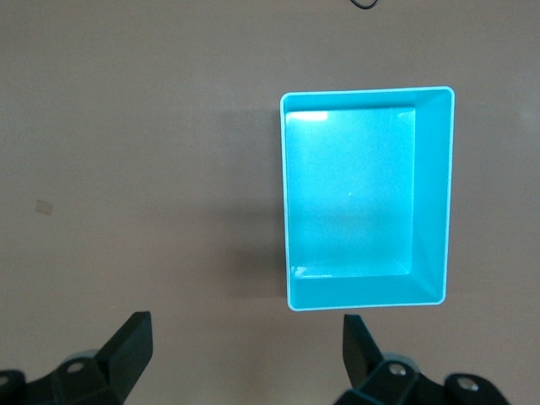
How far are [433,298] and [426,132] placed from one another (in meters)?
0.26

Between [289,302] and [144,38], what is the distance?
1.573 ft

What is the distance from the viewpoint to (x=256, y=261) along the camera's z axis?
1.919 ft

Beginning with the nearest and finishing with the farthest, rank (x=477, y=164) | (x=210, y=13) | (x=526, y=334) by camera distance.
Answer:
(x=210, y=13) < (x=477, y=164) < (x=526, y=334)

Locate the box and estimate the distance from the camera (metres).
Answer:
(354, 202), 0.566 metres

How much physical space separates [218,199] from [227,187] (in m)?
0.03

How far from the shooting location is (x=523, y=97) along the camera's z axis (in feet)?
1.77

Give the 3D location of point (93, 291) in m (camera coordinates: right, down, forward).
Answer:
(-0.328, 0.161, 0.594)

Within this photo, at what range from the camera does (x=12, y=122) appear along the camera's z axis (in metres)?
0.55

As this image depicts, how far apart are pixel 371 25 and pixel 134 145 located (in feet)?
1.44

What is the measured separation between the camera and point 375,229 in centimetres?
57.2

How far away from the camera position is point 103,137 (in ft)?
1.81

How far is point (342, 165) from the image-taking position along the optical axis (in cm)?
55.7

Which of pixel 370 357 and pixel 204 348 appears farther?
pixel 204 348

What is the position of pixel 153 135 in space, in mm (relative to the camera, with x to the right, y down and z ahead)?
(-200, -116, 552)

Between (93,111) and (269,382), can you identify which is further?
(269,382)

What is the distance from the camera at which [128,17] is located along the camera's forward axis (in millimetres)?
523

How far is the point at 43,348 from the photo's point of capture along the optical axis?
0.61 meters
